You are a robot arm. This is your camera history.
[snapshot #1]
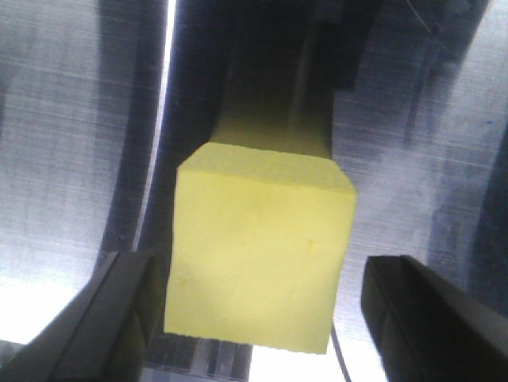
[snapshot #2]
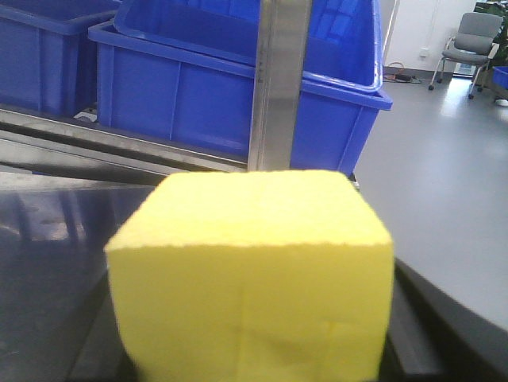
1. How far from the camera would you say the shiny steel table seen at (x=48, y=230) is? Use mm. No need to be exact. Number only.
479
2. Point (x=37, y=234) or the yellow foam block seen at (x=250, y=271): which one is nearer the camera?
yellow foam block seen at (x=250, y=271)
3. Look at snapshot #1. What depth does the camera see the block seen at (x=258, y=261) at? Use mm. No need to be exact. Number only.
126
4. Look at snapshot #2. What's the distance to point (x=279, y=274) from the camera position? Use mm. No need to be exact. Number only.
73
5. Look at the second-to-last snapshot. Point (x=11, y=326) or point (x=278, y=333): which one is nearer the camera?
point (x=278, y=333)
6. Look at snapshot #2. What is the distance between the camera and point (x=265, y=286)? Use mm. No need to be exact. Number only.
74
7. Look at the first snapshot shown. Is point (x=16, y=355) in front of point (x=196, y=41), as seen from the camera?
yes
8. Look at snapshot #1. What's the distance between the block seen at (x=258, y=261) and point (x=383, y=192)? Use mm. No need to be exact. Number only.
77
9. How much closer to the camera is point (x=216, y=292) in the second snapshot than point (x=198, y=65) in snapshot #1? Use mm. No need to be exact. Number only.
93
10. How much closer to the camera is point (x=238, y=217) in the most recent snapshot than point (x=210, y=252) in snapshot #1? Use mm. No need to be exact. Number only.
45
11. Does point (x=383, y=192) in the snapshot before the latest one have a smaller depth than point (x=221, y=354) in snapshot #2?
no
